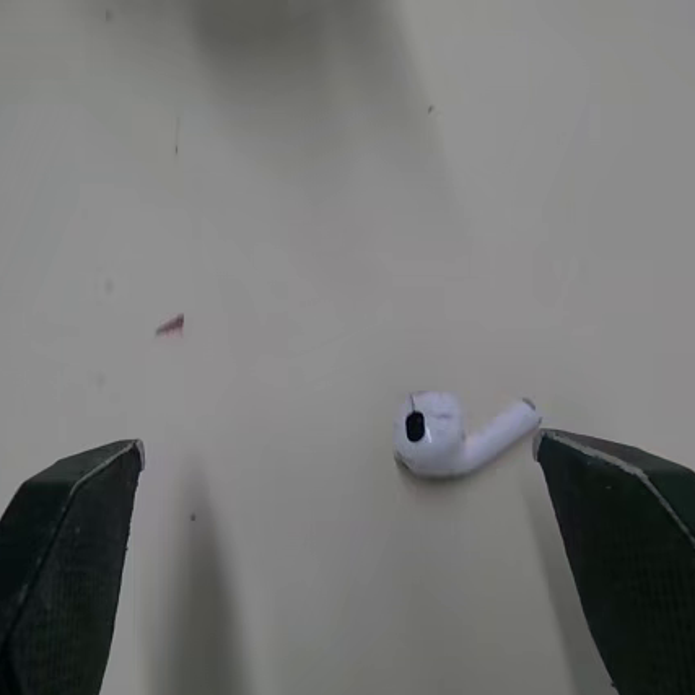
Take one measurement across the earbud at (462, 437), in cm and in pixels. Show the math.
Real span ≈ 2.4 cm
Edges: (395, 431), (514, 443)
Span in pixels = sqrt((514 - 395)^2 + (443 - 431)^2) = 120 px
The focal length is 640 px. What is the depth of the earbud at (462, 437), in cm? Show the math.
Depth = focal length * real span / span in pixels = 640 * 2.4 / 120 = 12.8 cm
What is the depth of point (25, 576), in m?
0.063
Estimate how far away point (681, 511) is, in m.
0.068
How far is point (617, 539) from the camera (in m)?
0.078
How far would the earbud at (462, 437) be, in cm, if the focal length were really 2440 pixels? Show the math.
Depth = focal length * real span / span in pixels = 2440 * 2.4 / 120 = 48.8 cm
